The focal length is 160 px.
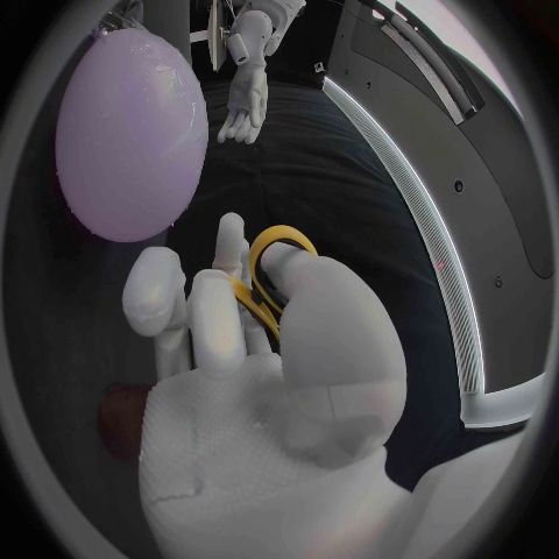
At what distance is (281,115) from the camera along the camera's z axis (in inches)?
47.01

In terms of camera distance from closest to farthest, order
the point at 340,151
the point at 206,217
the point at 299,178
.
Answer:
the point at 206,217 → the point at 299,178 → the point at 340,151

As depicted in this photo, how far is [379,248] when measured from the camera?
842mm

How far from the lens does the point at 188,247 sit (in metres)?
0.631

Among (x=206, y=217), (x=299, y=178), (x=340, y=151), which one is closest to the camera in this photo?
(x=206, y=217)

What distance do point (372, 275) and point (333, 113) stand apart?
1.831 m

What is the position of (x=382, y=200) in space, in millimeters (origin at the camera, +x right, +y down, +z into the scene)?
(852, -494, 1016)

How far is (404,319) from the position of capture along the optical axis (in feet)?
2.376

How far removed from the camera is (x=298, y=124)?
118.3 centimetres

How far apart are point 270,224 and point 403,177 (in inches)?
53.10

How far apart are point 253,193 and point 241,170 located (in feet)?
0.588

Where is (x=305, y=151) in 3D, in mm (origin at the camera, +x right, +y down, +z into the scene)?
(230, -762, 1020)

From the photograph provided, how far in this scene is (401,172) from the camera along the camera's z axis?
1.054 metres

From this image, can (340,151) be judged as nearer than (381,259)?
No

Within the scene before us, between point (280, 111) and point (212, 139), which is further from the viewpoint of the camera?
point (280, 111)

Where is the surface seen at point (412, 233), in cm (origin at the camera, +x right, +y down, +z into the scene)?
(112.7, -29.7, 97.3)

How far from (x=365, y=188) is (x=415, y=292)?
2.341 ft

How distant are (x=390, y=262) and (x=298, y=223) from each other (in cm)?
62.5

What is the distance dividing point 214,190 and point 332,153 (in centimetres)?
97.9

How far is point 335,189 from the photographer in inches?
36.75

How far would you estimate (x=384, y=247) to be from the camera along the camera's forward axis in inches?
33.78

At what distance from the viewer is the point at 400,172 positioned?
1066 millimetres

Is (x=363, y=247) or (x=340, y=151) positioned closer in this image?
(x=363, y=247)
